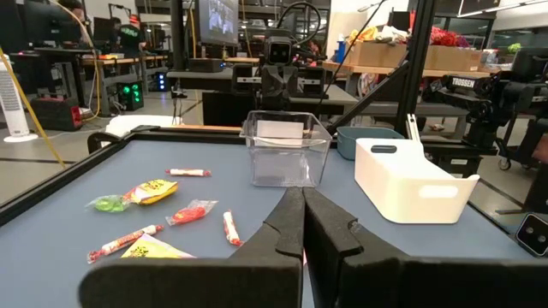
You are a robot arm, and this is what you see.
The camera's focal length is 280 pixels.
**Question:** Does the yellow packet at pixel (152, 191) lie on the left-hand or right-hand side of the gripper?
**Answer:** left

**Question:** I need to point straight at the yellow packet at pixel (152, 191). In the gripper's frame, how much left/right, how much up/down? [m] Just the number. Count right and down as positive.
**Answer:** [-0.213, 0.151]

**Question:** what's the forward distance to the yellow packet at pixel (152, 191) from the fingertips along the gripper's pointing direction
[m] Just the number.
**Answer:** 0.307

